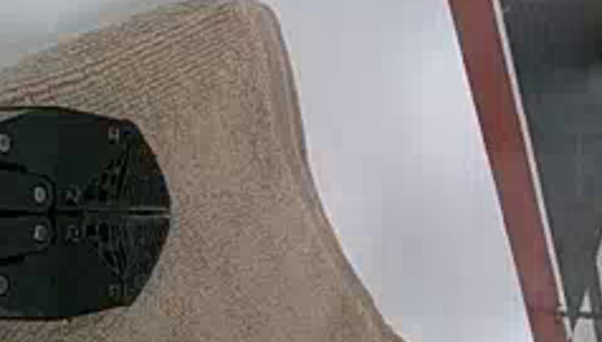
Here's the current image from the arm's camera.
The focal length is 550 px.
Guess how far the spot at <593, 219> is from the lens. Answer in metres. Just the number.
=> 4.20
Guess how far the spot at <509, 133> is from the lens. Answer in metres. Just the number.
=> 2.86
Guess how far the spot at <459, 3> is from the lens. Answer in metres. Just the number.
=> 2.49
